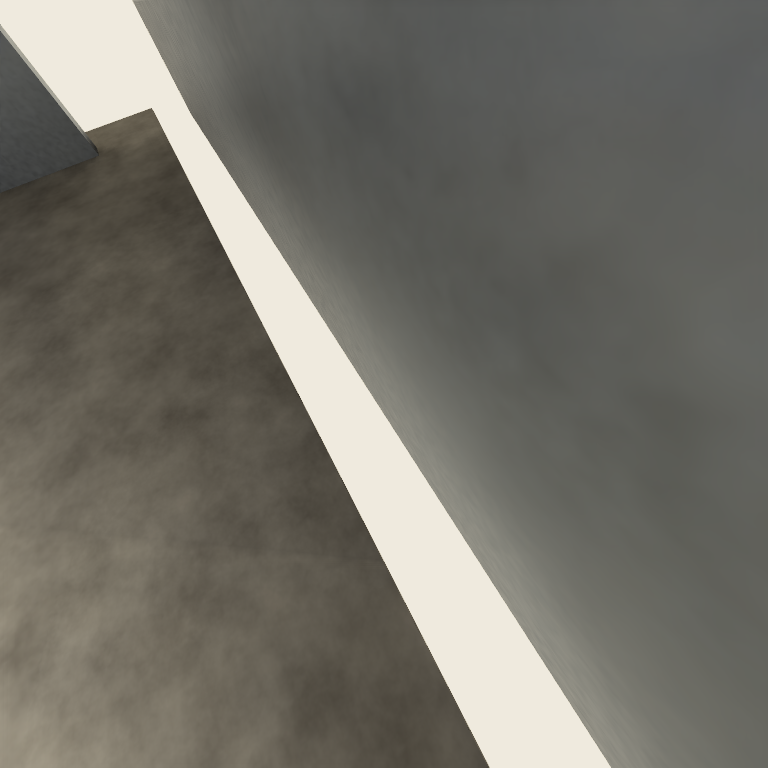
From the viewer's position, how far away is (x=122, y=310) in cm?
271.9

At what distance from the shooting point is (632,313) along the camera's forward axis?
265mm

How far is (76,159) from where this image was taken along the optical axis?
3.958 m

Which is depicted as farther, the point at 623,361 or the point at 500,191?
the point at 500,191

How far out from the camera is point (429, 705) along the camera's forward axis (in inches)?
55.18

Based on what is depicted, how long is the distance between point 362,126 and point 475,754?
2.047 metres

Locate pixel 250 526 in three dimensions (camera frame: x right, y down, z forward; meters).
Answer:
(-0.720, 0.769, 1.817)

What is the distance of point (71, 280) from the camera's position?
2.968m

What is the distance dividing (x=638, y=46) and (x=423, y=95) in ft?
0.744

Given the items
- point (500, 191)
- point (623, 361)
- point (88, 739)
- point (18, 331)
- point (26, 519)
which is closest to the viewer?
point (623, 361)

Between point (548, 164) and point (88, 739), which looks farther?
point (88, 739)

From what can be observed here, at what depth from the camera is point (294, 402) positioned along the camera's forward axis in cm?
215.2

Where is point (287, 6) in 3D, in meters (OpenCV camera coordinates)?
(-0.149, -0.582, 0.520)

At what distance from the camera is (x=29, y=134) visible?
3.636 metres

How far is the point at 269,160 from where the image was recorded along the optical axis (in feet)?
4.118

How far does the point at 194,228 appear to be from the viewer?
10.307ft

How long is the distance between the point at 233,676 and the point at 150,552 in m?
0.766

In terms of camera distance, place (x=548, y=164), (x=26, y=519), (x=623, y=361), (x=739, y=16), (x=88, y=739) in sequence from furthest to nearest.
(x=26, y=519) > (x=88, y=739) > (x=623, y=361) > (x=548, y=164) > (x=739, y=16)

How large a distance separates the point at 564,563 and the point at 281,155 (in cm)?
131.2

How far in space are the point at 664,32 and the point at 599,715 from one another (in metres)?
1.541

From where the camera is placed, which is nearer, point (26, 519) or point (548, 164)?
point (548, 164)

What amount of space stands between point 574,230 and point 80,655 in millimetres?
2537

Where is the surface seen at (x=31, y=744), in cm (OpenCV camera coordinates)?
(-154.6, 158.1, 147.7)
